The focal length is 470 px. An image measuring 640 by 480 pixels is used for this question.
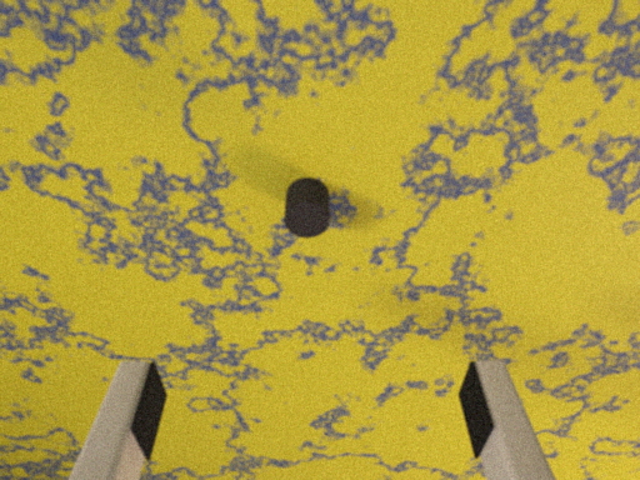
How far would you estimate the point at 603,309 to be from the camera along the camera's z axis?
0.209m

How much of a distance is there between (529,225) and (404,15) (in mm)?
93

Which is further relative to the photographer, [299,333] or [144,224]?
[299,333]

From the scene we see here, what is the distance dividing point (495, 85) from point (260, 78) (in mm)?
71

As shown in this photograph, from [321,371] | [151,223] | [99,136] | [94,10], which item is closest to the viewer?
[94,10]

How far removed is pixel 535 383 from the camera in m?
0.249

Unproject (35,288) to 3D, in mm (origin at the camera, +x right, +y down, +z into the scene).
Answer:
(-121, 21, 199)

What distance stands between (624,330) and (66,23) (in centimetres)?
25.3

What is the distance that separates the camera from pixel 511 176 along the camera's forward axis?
0.162 m

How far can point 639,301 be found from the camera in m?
0.206

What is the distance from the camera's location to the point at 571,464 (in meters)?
0.315

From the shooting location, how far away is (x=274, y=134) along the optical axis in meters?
0.151

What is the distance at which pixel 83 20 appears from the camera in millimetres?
128

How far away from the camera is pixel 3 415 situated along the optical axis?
0.270 m

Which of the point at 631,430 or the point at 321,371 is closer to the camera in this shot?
the point at 321,371

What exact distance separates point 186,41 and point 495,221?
12.3 centimetres

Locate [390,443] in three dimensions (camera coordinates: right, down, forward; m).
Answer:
(0.045, 0.128, 0.294)

